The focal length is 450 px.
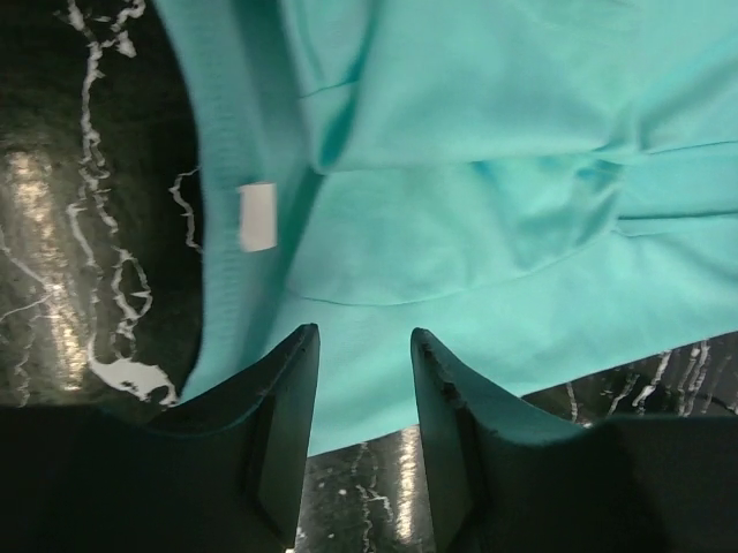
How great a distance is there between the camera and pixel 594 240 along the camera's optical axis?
24.1cm

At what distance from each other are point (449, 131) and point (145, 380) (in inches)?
5.93

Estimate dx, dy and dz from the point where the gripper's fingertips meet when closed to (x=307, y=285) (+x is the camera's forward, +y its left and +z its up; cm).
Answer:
(3.1, 2.3, 1.8)

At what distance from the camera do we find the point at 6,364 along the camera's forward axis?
0.509ft

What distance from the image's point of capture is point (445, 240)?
7.99 inches

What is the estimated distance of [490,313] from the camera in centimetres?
23.5

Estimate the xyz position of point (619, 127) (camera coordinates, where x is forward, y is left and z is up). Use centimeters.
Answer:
(21.1, -11.8, 7.3)

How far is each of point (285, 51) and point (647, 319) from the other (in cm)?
28.3

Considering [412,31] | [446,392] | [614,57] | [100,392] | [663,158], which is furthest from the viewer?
[663,158]

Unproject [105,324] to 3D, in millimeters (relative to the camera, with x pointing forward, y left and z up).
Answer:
(165, 98, -16)

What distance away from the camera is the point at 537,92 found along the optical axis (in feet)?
0.591

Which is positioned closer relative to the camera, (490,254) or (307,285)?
(307,285)

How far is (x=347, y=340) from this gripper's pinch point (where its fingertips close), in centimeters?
5.0

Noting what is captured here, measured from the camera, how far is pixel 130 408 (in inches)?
7.03

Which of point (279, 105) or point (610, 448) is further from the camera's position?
point (279, 105)

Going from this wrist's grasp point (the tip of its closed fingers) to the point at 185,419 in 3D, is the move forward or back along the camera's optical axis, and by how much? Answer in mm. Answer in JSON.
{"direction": "back", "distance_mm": 77}

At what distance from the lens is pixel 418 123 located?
5.93 inches

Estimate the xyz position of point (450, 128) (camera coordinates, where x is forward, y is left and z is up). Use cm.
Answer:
(15.9, -2.8, 5.4)

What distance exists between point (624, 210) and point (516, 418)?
0.226 m

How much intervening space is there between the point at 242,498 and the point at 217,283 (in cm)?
11.7

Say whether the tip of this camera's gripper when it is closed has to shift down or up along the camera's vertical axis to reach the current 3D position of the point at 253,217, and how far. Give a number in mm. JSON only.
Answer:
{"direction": "up", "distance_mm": 42}

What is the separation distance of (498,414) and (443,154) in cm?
10.6

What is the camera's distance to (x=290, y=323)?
0.182 m

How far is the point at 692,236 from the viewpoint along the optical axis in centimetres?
29.2

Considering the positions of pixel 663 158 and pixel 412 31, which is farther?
pixel 663 158

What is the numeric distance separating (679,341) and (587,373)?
3.78 inches

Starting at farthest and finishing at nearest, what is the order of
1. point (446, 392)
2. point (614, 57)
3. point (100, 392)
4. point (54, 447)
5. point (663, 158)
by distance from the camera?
point (663, 158) > point (614, 57) > point (100, 392) > point (446, 392) > point (54, 447)
